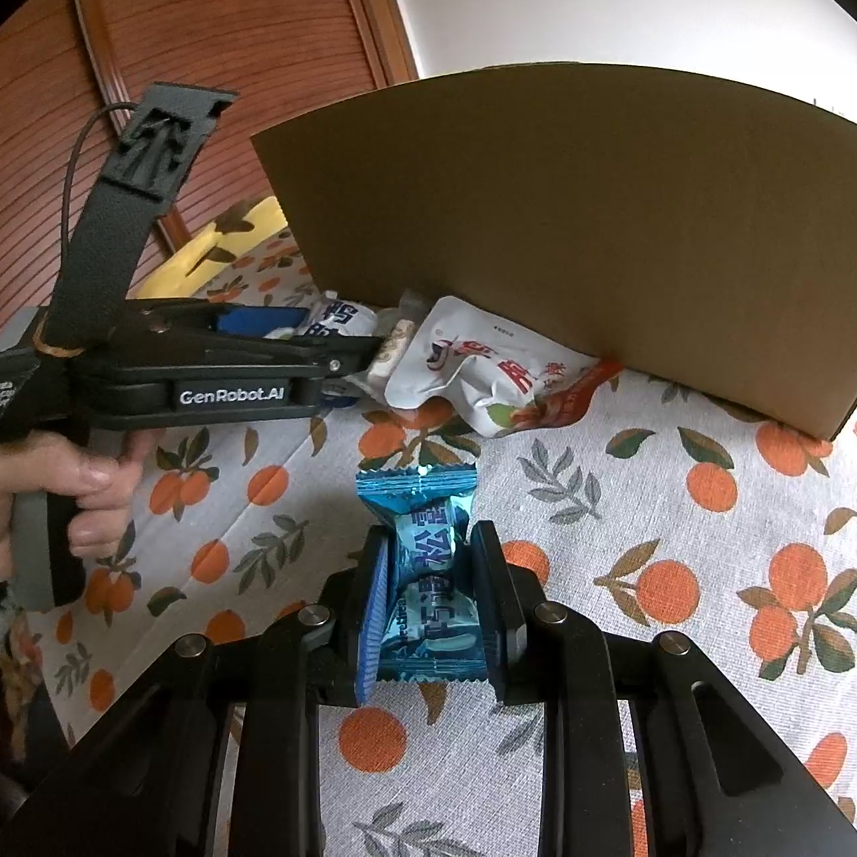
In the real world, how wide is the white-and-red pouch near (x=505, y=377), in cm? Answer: Roughly 7.9 centimetres
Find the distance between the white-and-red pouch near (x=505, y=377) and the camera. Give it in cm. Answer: Roughly 15.4 centimetres
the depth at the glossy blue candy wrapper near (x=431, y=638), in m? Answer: Roughly 0.098 metres
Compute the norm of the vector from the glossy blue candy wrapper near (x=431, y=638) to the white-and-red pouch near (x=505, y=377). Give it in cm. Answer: Roughly 9.8 centimetres
